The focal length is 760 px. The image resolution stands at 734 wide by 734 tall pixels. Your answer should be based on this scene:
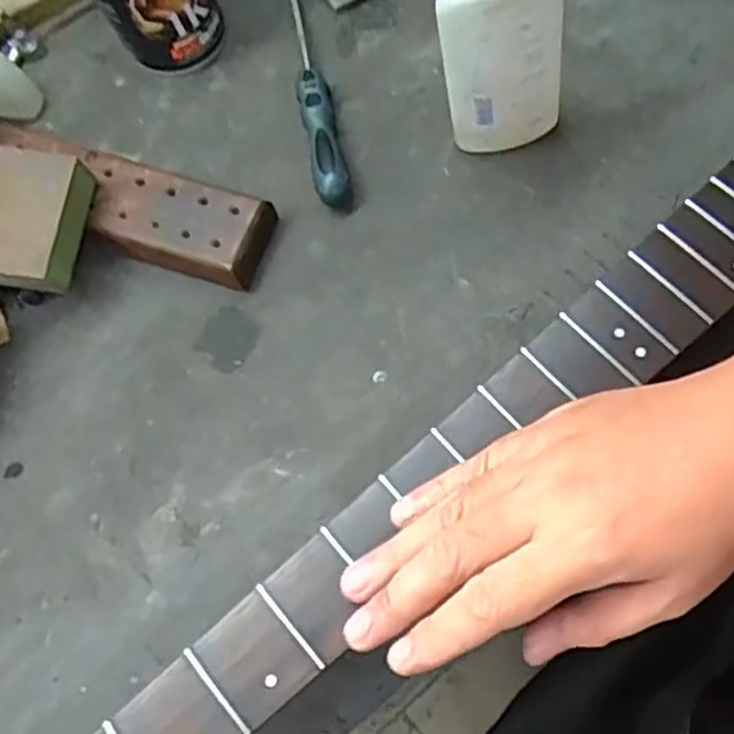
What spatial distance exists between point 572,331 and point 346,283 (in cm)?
13.6

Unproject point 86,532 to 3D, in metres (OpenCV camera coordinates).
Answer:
(-0.140, 0.085, 0.412)

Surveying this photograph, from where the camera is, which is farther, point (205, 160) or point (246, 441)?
point (205, 160)

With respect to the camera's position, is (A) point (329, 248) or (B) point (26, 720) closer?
(B) point (26, 720)

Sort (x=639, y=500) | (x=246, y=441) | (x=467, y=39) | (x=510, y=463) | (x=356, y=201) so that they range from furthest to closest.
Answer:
(x=356, y=201) > (x=246, y=441) > (x=467, y=39) > (x=510, y=463) > (x=639, y=500)

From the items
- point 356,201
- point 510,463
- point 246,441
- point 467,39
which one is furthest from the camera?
point 356,201

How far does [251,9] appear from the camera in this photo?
0.525 m

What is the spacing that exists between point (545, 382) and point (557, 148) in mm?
166

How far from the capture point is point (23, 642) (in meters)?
0.398

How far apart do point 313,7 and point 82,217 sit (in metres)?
0.208

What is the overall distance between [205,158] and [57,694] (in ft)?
1.013

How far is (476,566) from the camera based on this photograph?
0.950 ft

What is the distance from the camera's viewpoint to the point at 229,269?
0.432 meters

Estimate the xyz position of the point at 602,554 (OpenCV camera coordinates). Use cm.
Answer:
(8.8, 7.0, 27.3)

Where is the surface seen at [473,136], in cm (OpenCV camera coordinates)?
(6.3, -13.2, 43.9)

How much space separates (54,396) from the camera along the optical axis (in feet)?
1.459

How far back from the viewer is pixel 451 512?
0.311 m

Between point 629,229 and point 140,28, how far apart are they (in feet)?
1.028

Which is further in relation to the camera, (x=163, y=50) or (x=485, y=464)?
(x=163, y=50)

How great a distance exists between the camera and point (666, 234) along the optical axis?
1.231 feet

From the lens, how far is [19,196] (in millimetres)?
438

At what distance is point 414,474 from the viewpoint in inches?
13.64

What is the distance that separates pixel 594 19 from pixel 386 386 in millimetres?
270
